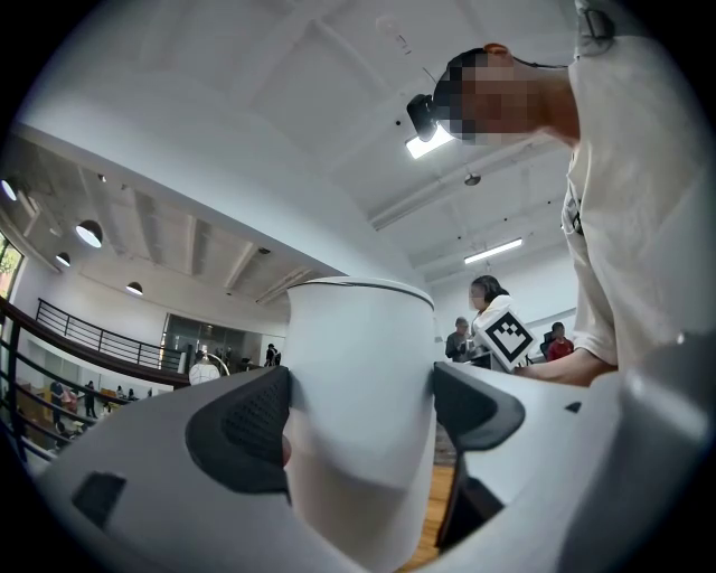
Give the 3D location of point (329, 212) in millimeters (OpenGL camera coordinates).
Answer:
(-419, 1009, -2185)

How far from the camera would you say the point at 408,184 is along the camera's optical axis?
98.58 inches

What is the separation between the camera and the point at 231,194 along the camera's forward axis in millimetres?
1146

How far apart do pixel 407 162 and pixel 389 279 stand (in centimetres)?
192.7

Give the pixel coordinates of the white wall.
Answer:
(179,146)

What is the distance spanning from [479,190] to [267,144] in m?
3.34

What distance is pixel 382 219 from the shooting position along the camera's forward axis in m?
3.03

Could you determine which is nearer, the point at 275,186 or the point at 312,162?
the point at 275,186

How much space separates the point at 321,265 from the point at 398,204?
1.82 meters

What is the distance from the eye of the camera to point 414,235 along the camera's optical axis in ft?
11.41

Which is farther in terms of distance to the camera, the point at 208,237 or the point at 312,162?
the point at 208,237

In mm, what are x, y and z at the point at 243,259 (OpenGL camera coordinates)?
(-3030, 694, -3858)

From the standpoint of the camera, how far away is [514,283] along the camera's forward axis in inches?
131.48

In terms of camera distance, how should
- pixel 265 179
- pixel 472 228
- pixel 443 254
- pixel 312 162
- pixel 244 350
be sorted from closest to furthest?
pixel 265 179 → pixel 312 162 → pixel 472 228 → pixel 443 254 → pixel 244 350

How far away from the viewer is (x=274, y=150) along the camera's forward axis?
1647 millimetres

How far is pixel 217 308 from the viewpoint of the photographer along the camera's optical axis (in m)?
4.90

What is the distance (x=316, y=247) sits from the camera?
1796 mm

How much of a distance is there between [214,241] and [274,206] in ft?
11.29
